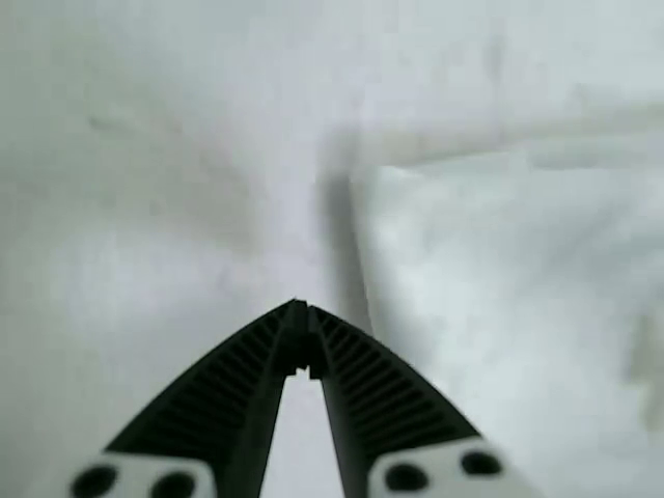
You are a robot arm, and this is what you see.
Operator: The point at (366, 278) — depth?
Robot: roughly 14.4 centimeters
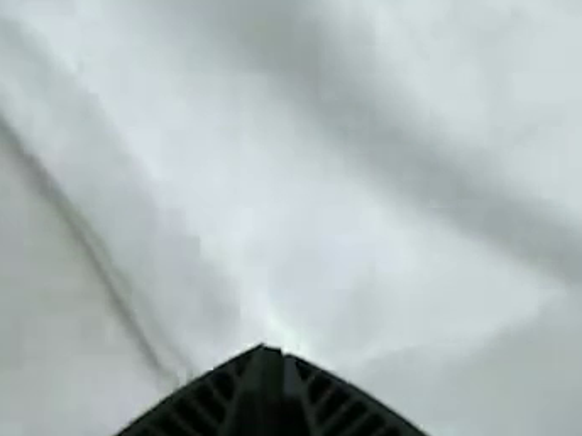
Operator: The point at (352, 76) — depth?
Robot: roughly 13.0 centimeters
